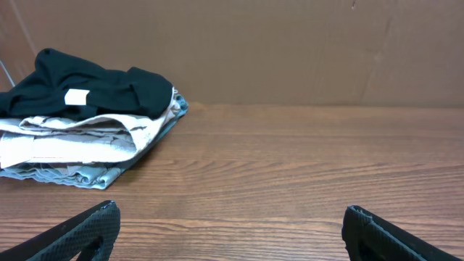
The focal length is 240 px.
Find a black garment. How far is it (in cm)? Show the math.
Position in the image: (134, 91)
Edge pixels: (18, 82), (172, 88)
Span in the image = √((172 - 18)² + (88 - 82)²) = 154 px
True span ≈ 26.1 cm
Depth = focal length × true span / span in the image = 240 × 26.1 / 154 = 40.7 cm
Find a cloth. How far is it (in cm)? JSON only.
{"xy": [92, 176], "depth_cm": 32.9}
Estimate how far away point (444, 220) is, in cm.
31.0
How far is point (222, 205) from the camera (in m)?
0.320
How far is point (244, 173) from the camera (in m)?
0.379
